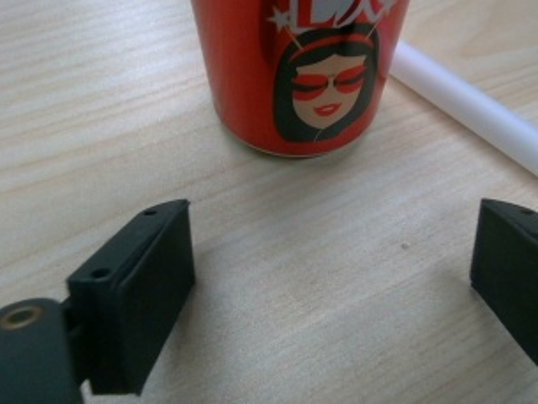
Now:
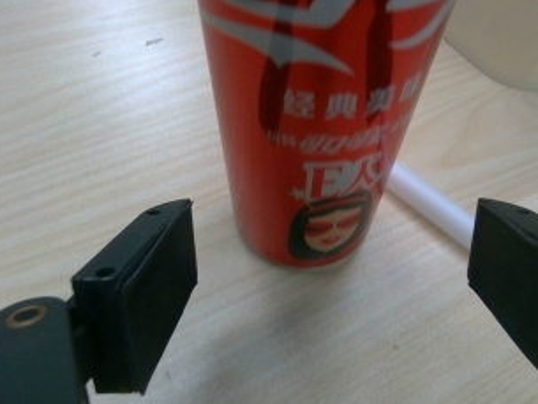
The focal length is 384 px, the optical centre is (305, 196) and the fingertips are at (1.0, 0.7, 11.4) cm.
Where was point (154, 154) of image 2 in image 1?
[121, 40]
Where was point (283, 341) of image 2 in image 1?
[269, 239]
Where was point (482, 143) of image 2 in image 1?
[511, 32]
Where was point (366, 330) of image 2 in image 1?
[369, 229]
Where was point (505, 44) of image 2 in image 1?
out of view
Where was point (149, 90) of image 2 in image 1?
out of view
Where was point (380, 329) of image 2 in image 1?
[386, 227]
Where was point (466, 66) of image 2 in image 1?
out of view
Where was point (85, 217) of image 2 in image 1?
[38, 105]
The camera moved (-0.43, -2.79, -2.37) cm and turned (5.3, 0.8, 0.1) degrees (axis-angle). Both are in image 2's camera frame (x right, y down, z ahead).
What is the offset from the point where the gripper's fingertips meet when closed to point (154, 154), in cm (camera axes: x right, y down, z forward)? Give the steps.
In image 1: (121, 40)
Lens distortion: small
Corrected for the turn = (121, 40) rotated by (-5.3, -0.8, -0.1) degrees = (120, 79)
Parallax in y = 79 - 154 = -75 px
Pixels from centre = 79 - 196 = -117 px
Depth = (focal length * move down - pixels from centre * move ahead) / parallax = (384 * (-2.79) - (-117) * (-2.37)) / (-75) = (-1071.36 - 277.29) / (-75) = -1348.65 / (-75) = 18.0 cm
Right of the camera = (x - centre x) * depth / focal length = (154 - 305) * 18.0 / 384 = -7.1 cm
Down from the camera = (y - centre y) * depth / focal length = (154 - 196) * 18.0 / 384 = -2.0 cm
Offset = (right, down, depth) - fingertips = (-7.1, -2.0, 18.0) - (1.0, 0.7, 11.4) = (-8.1, -2.7, 6.6) cm
Would closing now pinch that exact spot? no
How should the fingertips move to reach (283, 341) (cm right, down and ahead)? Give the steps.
In image 1: (269, 239)
Lens distortion: small
Corrected for the turn = (269, 239) rotated by (-5.3, -0.8, -0.1) degrees = (263, 276)
Parallax in y = 276 - 341 = -65 px
Pixels from centre = 276 - 196 = 80 px
Depth = (focal length * move down - pixels from centre * move ahead) / parallax = (384 * (-2.79) - 80 * (-2.37)) / (-65) = (-1071.36 - (-189.6)) / (-65) = -881.76 / (-65) = 13.6 cm
Right of the camera = (x - centre x) * depth / focal length = (283 - 305) * 13.6 / 384 = -0.8 cm
Down from the camera = (y - centre y) * depth / focal length = (341 - 196) * 13.6 / 384 = 5.1 cm
Offset = (right, down, depth) - fingertips = (-0.8, 5.1, 13.6) - (1.0, 0.7, 11.4) = (-1.8, 4.4, 2.2) cm
Would closing now pinch that exact spot? no
